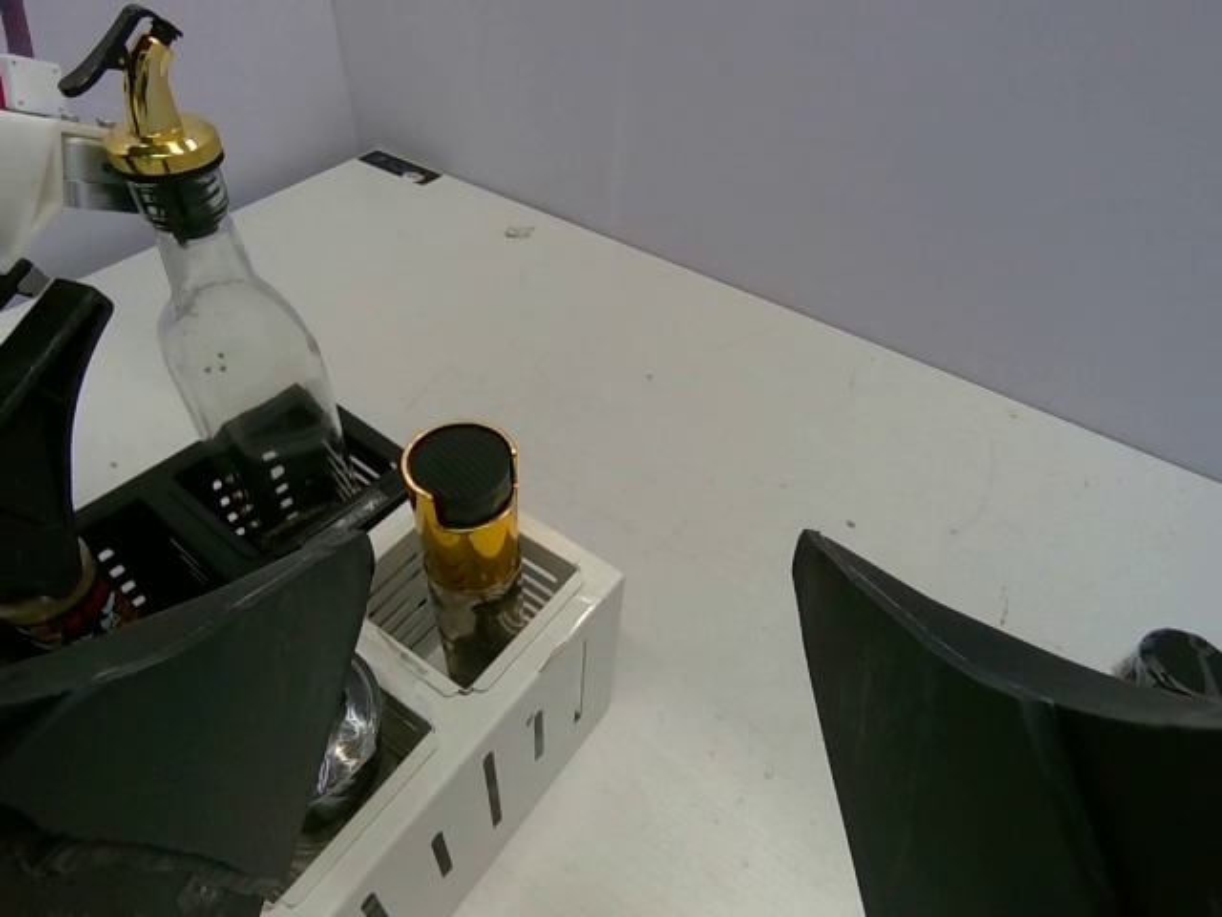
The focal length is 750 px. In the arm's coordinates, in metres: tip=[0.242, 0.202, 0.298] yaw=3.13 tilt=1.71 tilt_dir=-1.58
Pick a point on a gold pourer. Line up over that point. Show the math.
Gold pourer: pixel (161, 130)
Where the gripper would land: below the picture
Gap right in the picture ≈ -0.141 m
Gap up in the picture ≈ 0.149 m
Picture right, in the arm's axes = (cos(yaw), sin(yaw)) = (cos(3.13), sin(3.13)) = (-1.000, 0.012)
Picture up, in the arm's axes = (-sin(yaw), cos(yaw)) = (-0.012, -1.000)
Move = gap right × picture right + gap up × picture up = -0.141 × (-1.000, 0.012) + 0.149 × (-0.012, -1.000) = (0.139, -0.151) m
Target = tip + move = (0.242, 0.202) + (0.139, -0.151) = (0.381, 0.051) m
Length of the move = √(0.139² + (-0.151)²) = 0.205 m
Lined up before moving (within 0.02 m)? 0.205 ≥ 0.02, so no
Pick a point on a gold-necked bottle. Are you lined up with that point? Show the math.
Gold-necked bottle: pixel (464, 528)
Where the gripper would land: below the picture
Gap right in the picture ≈ -0.047 m
Gap up in the picture ≈ 0.095 m
Picture right, in the arm's axes = (cos(yaw), sin(yaw)) = (cos(3.13), sin(3.13)) = (-1.000, 0.012)
Picture up, in the arm's axes = (-sin(yaw), cos(yaw)) = (-0.012, -1.000)
Move = gap right × picture right + gap up × picture up = -0.047 × (-1.000, 0.012) + 0.095 × (-0.012, -1.000) = (0.046, -0.096) m
Target = tip + move = (0.242, 0.202) + (0.046, -0.096) = (0.288, 0.106) m
Length of the move = √(0.046² + (-0.096)²) = 0.106 m
Lined up (within 0.02 m)? 0.106 ≥ 0.02, so no
